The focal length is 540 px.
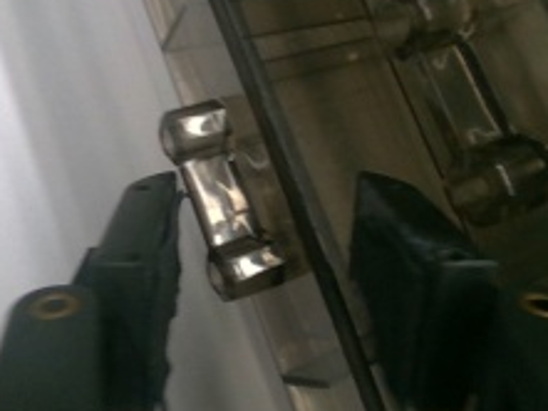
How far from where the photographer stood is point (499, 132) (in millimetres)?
78

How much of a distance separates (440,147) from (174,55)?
9.9 centimetres

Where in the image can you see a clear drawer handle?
(221, 204)

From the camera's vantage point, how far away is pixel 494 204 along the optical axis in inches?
3.02

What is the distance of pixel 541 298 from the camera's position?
0.231 feet

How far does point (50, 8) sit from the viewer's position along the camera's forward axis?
14.3 centimetres

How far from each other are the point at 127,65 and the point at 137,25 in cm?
1.4

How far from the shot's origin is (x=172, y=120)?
0.257ft

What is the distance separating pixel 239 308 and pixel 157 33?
0.083 metres

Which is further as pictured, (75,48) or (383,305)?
(75,48)

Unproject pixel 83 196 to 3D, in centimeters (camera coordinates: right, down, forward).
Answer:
(-5.0, -0.2, 13.5)

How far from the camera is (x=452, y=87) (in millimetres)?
80

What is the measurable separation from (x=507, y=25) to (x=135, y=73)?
10.4 centimetres

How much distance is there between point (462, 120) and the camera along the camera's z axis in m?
0.080

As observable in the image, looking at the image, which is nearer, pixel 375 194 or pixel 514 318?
pixel 514 318

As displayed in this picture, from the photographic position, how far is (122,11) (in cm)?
15.2

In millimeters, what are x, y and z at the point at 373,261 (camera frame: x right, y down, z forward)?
(15, 8, 84)

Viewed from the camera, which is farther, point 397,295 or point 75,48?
point 75,48
